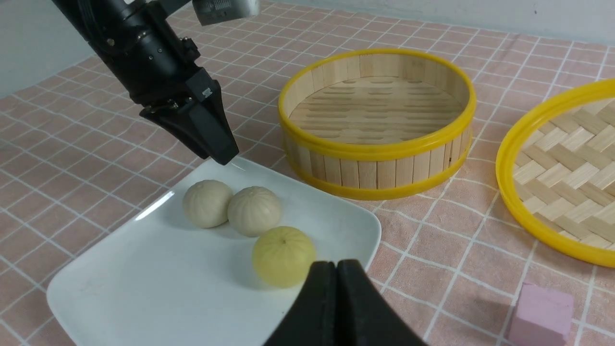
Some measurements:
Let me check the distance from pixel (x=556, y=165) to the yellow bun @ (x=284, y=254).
approx. 10.8 inches

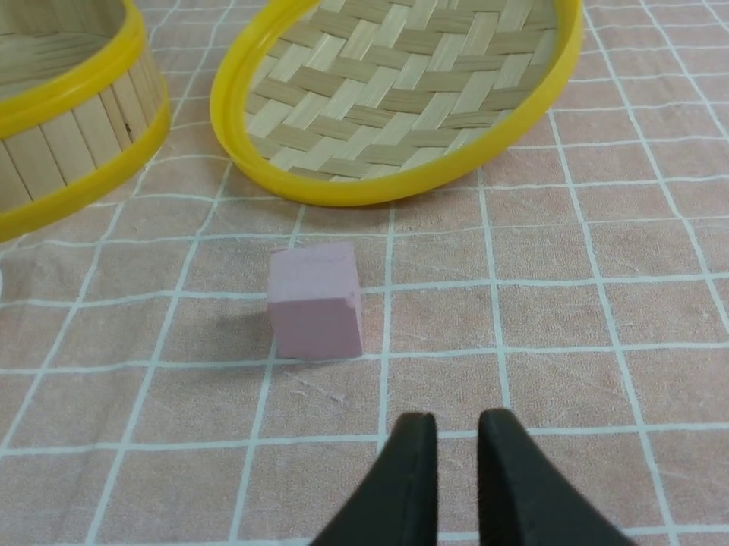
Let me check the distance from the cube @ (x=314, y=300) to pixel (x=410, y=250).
approx. 3.1 inches

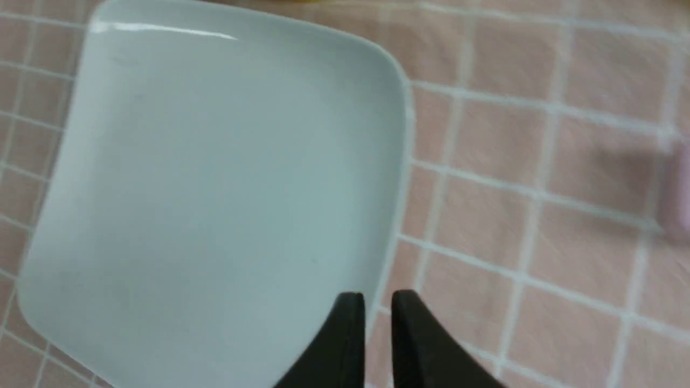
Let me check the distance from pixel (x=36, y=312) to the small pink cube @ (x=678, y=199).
approx. 16.7 inches

